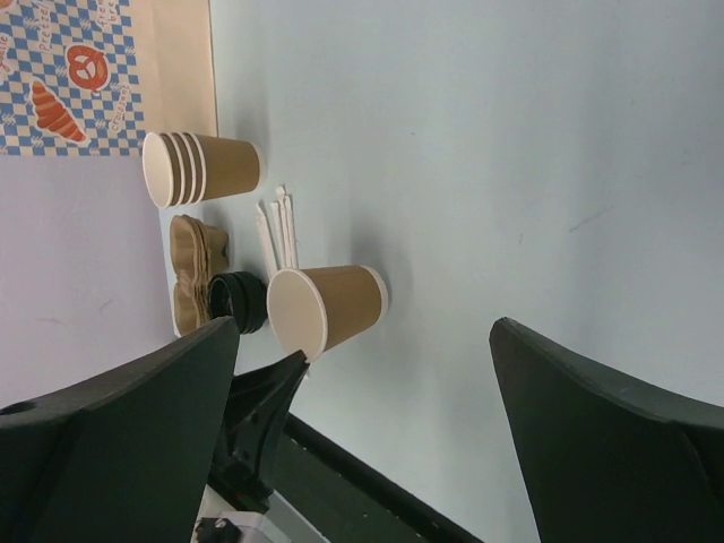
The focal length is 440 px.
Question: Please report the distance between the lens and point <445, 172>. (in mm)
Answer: around 371mm

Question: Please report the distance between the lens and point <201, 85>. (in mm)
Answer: around 628mm

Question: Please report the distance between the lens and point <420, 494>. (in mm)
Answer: around 465mm

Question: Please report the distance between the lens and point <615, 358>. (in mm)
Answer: around 295mm

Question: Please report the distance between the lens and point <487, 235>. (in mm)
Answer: around 352mm

